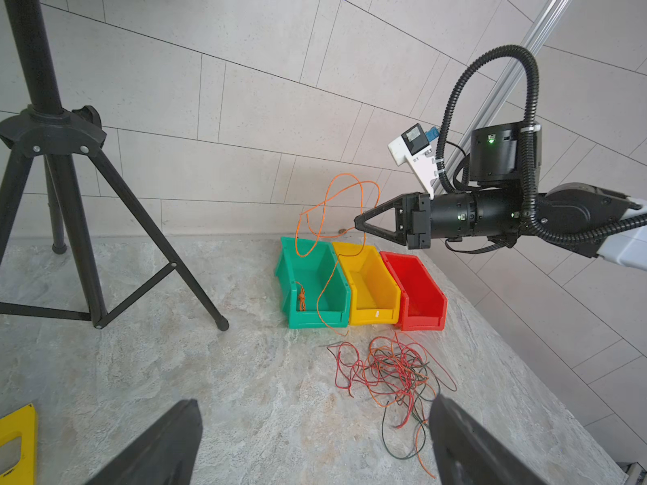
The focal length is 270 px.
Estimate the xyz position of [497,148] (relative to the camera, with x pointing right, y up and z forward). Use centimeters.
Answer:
(21.1, 10.5, 33.8)

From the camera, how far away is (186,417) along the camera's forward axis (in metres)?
0.081

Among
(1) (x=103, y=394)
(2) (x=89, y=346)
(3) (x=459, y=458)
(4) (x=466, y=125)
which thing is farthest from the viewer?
(4) (x=466, y=125)

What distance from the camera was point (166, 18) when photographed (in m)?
0.399

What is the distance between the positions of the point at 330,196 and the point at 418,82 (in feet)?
1.037

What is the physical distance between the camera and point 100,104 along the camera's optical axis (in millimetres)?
420

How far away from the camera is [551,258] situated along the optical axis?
665 mm

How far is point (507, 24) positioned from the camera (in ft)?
2.095

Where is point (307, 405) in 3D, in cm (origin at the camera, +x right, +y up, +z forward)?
(-2.5, -23.7, 40.9)

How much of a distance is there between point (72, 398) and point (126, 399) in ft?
0.188

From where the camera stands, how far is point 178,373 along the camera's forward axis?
14.87 inches

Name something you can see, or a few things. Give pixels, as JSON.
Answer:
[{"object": "cables", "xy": [391, 372]}]

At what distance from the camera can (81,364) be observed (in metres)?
0.344

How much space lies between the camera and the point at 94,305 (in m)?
0.347

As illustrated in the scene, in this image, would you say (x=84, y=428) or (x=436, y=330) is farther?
(x=436, y=330)

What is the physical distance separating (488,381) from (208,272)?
62.3cm

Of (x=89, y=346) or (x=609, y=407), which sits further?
(x=609, y=407)

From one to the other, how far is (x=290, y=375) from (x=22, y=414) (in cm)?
31.6
